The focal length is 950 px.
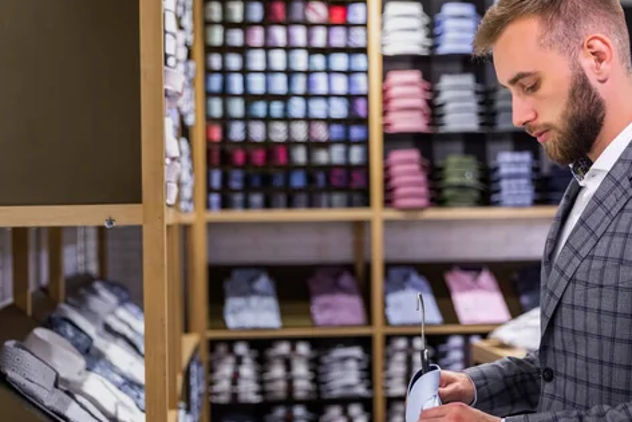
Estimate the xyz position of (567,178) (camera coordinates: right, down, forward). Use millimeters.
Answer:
(1440, -185, 5403)

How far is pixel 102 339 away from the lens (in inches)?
131

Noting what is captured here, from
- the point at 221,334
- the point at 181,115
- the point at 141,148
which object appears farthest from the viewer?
the point at 221,334

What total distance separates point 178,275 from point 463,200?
2300mm

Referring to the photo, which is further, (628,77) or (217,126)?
(217,126)

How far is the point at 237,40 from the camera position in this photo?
5.39m

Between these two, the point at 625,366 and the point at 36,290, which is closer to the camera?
the point at 625,366

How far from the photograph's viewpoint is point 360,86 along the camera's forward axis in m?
5.39

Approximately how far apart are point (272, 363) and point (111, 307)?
165cm

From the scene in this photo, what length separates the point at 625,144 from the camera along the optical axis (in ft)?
5.43

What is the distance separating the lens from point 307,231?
600cm

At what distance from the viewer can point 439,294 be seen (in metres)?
5.70

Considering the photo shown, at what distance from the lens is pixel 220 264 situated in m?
5.94

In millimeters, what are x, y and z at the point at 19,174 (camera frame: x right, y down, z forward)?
(-696, -85, 2247)

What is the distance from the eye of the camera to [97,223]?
2.21 metres

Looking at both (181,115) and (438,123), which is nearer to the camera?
(181,115)

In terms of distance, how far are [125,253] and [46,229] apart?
1.50 m

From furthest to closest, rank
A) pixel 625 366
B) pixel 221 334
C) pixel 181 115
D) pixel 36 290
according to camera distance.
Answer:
pixel 221 334 > pixel 36 290 > pixel 181 115 > pixel 625 366

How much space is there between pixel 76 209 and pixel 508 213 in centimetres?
354

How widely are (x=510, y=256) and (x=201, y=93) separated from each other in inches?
88.7

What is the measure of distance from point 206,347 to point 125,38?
323cm

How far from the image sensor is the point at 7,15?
7.36ft

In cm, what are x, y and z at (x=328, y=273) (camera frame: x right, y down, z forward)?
(8, 38, 571)
